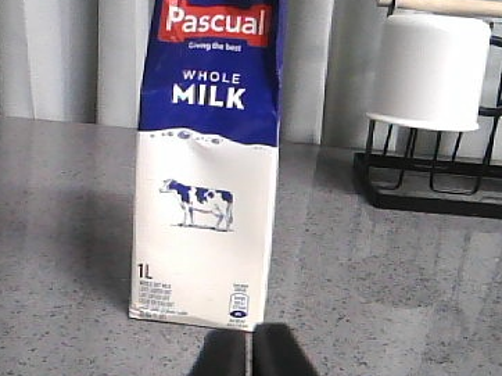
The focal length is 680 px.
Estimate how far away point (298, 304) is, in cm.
41.5
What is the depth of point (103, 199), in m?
0.549
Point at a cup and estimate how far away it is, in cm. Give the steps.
Pixel: (431, 57)
Edges: (442, 131), (462, 18)
Size in pixels = √((462 − 442)² + (131 − 18)²) = 115 px
Physical size ≈ 8.9 cm
Depth = focal length × physical size ÷ size in pixels = 680 × 8.9 ÷ 115 = 52.6 cm
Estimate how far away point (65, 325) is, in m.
0.368
